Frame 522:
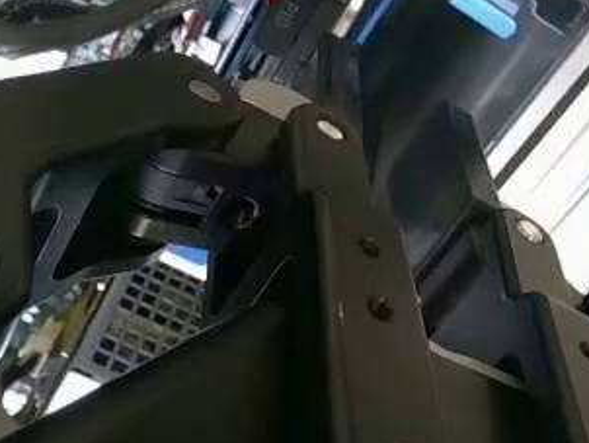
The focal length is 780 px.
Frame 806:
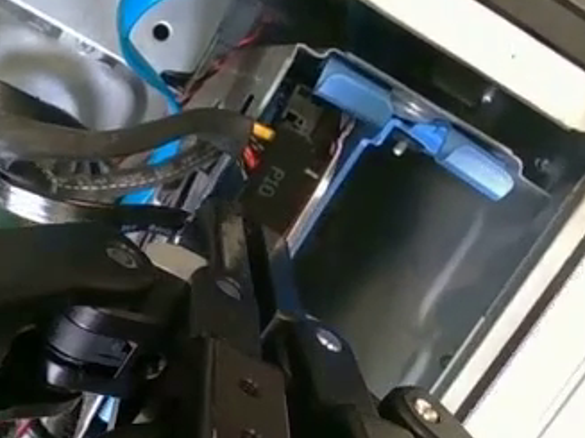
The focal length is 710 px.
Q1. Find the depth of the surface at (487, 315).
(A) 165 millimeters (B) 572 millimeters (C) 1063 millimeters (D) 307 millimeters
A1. A

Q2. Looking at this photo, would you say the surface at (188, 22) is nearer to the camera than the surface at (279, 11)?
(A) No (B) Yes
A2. A

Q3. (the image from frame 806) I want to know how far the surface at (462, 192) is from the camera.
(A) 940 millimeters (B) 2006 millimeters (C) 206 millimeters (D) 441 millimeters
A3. C

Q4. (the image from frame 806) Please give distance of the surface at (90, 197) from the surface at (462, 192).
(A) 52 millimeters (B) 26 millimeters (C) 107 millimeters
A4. C

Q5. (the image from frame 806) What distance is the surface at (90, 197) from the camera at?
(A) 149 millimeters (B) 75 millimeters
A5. A

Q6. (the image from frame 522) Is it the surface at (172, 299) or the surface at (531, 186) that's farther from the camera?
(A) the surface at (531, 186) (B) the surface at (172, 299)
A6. A

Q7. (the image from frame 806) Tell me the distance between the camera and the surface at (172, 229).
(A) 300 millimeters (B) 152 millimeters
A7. B

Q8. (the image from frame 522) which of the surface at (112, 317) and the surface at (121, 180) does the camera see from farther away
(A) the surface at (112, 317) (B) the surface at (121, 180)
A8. A

